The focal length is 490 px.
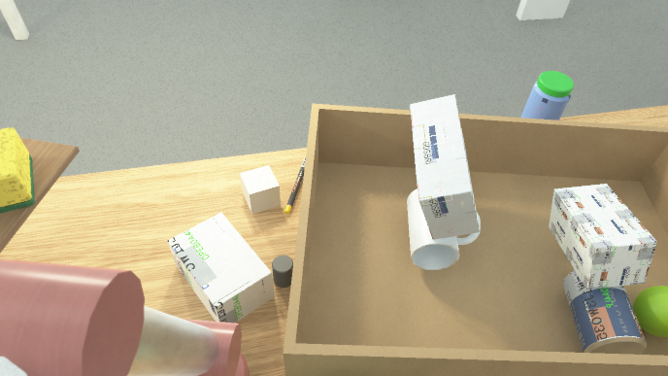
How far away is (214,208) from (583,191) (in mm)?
544

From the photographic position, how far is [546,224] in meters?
0.767

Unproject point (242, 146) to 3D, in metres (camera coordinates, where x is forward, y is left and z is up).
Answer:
(1.861, 0.340, 0.156)

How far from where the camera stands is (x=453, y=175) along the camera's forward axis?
0.594 metres

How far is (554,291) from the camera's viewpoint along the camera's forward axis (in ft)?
2.245

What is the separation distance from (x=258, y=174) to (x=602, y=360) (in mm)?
519

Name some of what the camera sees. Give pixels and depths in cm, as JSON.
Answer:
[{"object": "cube", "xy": [260, 188], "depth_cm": 74.0}, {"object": "can", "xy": [604, 318], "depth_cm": 58.3}, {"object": "box", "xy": [601, 236], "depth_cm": 57.7}]

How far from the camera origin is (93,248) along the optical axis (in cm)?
71.7

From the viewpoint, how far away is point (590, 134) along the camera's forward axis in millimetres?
765

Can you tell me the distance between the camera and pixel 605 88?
221.1 cm

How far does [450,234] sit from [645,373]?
10.56 inches

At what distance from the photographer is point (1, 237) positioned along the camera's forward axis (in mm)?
425

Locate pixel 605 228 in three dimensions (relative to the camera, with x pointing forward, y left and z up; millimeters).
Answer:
(587, -340, -51)

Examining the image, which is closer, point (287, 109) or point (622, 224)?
point (622, 224)

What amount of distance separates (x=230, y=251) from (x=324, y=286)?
138mm

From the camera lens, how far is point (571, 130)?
0.761 meters
